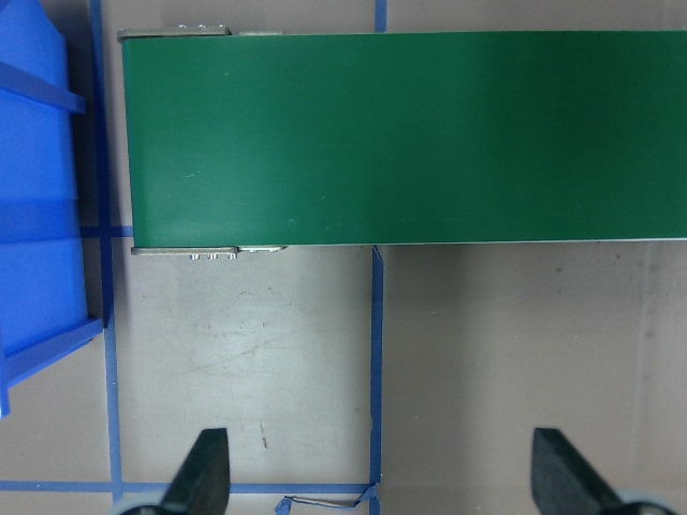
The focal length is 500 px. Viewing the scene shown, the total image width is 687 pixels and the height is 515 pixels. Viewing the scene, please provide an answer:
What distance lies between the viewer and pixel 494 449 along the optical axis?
1.515 feet

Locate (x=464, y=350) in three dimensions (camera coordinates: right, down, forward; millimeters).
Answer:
(107, 82, 451)

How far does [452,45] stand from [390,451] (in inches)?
13.75

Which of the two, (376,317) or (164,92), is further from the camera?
(376,317)

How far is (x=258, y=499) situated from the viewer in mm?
466

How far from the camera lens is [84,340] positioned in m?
0.415

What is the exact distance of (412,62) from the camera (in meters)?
0.359

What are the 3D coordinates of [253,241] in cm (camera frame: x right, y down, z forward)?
(-6.9, -1.3, 36.9)

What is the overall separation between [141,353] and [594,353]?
1.348 feet

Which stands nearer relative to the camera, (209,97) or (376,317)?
(209,97)

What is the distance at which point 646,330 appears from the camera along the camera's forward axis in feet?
1.476

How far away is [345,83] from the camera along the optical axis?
0.360 metres

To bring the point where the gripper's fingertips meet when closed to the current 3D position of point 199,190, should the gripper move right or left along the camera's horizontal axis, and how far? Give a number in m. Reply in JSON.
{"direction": "left", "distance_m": 0.121}

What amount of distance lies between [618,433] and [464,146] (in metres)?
0.311

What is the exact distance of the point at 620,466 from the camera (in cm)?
46.4

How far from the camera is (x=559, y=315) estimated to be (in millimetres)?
448

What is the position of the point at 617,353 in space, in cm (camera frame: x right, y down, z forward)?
(24.7, 8.5, 45.2)

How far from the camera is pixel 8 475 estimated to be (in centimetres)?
46.3

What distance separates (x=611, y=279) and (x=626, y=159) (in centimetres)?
12.4

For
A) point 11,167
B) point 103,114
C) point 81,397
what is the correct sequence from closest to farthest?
point 11,167 < point 103,114 < point 81,397

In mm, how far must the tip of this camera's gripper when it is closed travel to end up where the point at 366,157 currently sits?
244

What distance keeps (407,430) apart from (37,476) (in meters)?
0.348

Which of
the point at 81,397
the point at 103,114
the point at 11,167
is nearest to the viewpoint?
the point at 11,167

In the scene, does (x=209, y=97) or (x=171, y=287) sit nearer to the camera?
(x=209, y=97)

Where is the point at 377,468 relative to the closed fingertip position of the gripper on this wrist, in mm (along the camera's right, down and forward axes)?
(16, 137, 303)

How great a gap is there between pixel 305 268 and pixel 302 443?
0.163 metres

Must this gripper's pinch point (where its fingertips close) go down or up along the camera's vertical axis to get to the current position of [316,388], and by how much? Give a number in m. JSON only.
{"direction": "down", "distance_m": 0.061}
